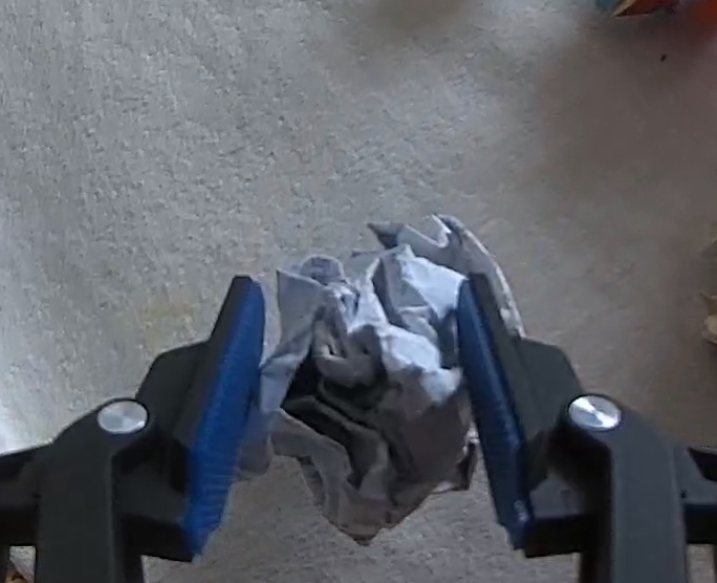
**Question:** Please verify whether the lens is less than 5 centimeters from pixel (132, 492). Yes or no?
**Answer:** No.

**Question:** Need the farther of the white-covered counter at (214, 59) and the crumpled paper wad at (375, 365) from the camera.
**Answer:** The white-covered counter.

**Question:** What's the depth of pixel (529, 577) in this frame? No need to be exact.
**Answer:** ~17 centimeters.

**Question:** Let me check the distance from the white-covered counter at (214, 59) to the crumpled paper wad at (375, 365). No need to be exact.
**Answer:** ~15 centimeters.

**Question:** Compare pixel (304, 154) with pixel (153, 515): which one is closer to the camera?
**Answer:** Pixel (153, 515).

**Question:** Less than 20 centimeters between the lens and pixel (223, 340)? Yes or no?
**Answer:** Yes.

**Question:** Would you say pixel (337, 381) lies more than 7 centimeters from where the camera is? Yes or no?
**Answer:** Yes.

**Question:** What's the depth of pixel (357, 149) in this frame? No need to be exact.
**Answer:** ~21 centimeters.

